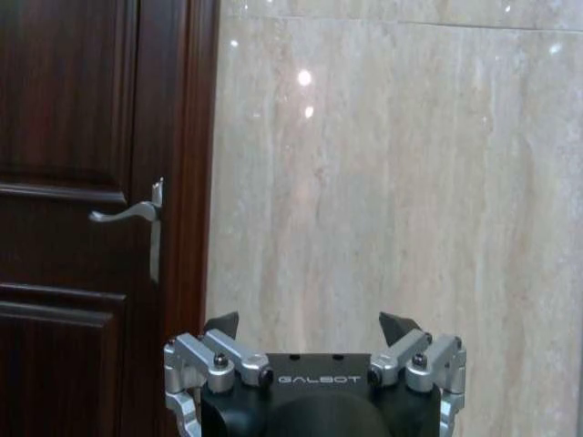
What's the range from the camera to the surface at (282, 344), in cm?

It's 41.7 cm away.

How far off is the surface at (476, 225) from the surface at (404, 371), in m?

The distance is about 0.331 m.

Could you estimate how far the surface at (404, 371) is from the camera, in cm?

That's 13.6 cm.

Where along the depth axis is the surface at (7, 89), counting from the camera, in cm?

The depth is 55.2 cm.

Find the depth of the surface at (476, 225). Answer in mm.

Close to 398 mm.

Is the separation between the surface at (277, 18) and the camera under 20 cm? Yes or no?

no

